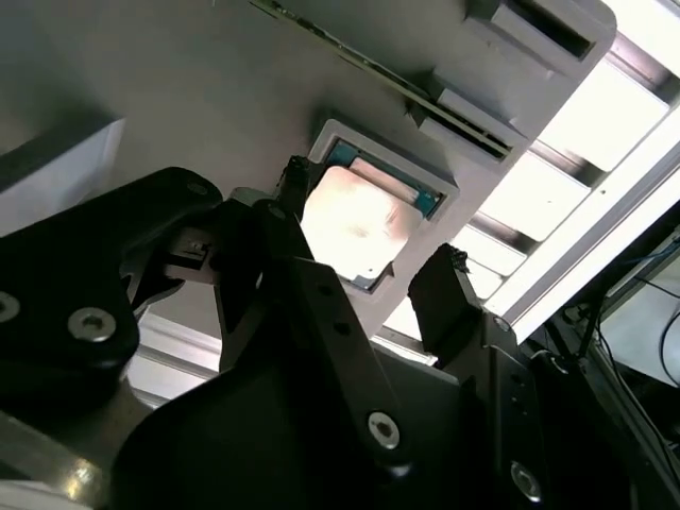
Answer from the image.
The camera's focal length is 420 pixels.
Prompt: What is the Euclidean distance between the bright square cpu seen at <356, 218> and pixel <189, 461>?
Response: 12.0 centimetres.

Prompt: Quick sanity check: pixel <435, 434> more than 20 centimetres out from the camera? Answer yes or no.
Response: No.

Prompt: How far away from the viewer does the bright square cpu seen at <356, 218> sit?
Response: 16.4 centimetres.

Prompt: Who's closer to the camera, pixel <121, 388> or pixel <232, 232>?
Response: Pixel <121, 388>.

Prompt: As seen in the photo, which lies farther from the camera: pixel <643, 318> or pixel <55, 55>?
Response: Pixel <643, 318>.

Prompt: I need to know: is pixel <189, 461> over 9 centimetres from the camera? Answer yes or no.
Response: No.

Prompt: What is the distance between pixel <381, 323> and pixel <232, 232>, measured point to point?
Response: 12.8 centimetres.

